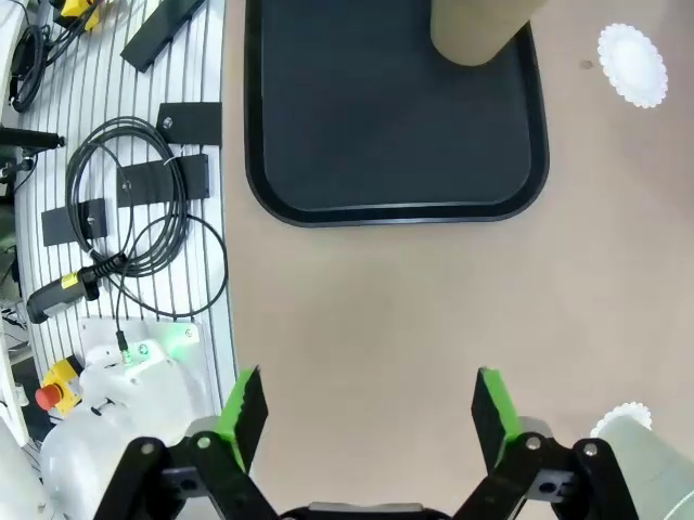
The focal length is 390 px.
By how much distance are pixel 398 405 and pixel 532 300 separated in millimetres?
161

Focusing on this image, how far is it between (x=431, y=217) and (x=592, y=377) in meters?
0.239

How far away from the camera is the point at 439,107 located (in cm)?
31.3

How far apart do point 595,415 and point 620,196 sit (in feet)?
0.757

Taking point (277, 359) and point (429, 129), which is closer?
point (429, 129)

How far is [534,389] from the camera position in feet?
1.128

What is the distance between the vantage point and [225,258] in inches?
19.59

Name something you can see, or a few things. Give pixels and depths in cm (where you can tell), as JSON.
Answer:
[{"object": "stop button", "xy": [55, 390], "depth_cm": 49.7}, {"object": "coaster", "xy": [619, 414], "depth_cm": 34.0}, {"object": "mint cup", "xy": [650, 466]}]

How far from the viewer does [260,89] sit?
32.3 centimetres

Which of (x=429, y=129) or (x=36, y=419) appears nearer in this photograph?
(x=429, y=129)

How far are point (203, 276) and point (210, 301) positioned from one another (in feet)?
0.117

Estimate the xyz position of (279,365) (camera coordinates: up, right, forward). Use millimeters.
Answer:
(-89, -67, 362)

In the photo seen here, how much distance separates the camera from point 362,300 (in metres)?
0.346

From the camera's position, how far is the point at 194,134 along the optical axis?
0.472m

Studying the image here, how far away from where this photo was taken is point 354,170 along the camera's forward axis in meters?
0.327

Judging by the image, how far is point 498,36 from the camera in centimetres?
22.7

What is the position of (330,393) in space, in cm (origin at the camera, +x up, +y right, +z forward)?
(-11.6, -1.8, 36.2)

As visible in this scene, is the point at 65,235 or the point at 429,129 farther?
the point at 65,235
